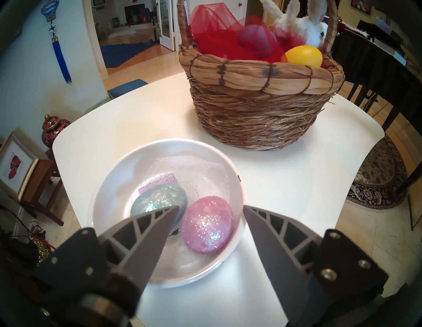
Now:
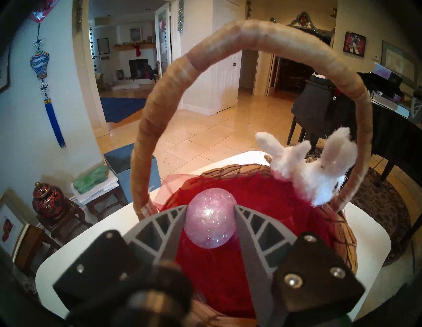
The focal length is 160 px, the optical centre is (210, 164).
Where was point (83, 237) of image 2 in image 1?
[110, 104]
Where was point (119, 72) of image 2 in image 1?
[115, 20]
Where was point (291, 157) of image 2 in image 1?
[288, 15]
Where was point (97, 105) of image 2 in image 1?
[96, 50]
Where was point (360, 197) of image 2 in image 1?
hidden
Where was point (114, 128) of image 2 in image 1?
[114, 72]
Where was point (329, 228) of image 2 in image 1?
hidden
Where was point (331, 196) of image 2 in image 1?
[319, 42]
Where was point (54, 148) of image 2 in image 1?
[61, 84]
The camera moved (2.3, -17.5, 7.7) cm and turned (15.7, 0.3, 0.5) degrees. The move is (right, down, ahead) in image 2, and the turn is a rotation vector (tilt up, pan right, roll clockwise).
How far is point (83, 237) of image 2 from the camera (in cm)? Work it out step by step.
Same point in image 1: (110, 104)
Lens distortion: too large to triangulate
Depth ≈ 26.3 cm
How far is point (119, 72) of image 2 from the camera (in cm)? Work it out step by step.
Same point in image 1: (115, 20)
Lens distortion: too large to triangulate
Depth ≈ 449.6 cm
